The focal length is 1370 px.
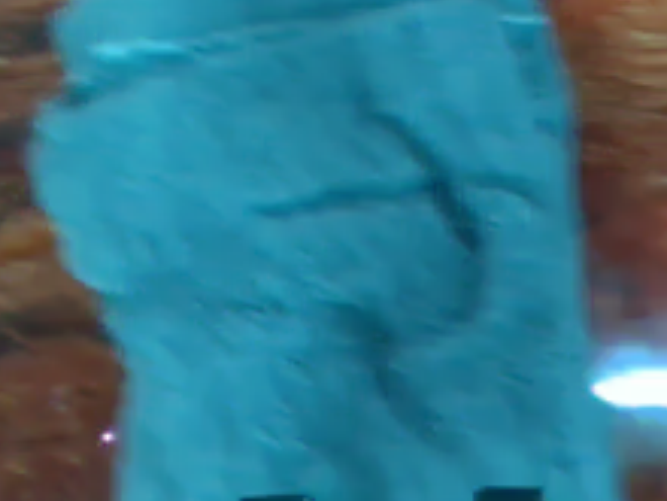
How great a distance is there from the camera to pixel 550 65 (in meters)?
0.314

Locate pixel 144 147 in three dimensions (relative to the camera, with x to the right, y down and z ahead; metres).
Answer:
(-0.038, -0.021, 0.275)

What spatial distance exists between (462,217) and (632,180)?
55mm

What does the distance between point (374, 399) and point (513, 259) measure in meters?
0.043

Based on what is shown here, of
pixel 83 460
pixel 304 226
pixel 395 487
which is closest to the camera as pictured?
pixel 304 226

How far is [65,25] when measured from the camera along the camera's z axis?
29.3cm

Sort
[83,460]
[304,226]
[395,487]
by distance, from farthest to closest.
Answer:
[83,460] > [395,487] > [304,226]

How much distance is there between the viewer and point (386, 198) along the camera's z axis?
0.291 meters

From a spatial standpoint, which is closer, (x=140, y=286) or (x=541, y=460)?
(x=140, y=286)

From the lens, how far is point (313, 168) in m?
0.283

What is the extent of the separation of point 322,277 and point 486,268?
0.040 meters

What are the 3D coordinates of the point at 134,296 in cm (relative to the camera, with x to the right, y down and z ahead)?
(-4.1, 0.9, 28.4)

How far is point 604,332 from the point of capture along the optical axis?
13.22 inches

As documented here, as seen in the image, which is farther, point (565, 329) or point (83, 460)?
point (83, 460)

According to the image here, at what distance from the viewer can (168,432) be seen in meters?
0.295

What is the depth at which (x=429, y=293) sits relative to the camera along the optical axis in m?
0.296

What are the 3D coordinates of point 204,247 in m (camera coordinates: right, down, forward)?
(-0.026, -0.001, 0.277)

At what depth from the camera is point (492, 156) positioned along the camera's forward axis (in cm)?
29.6

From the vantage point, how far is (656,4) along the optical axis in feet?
1.051

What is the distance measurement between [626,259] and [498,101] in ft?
0.199

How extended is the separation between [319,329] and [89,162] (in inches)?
2.29

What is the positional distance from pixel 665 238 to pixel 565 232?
0.037 metres
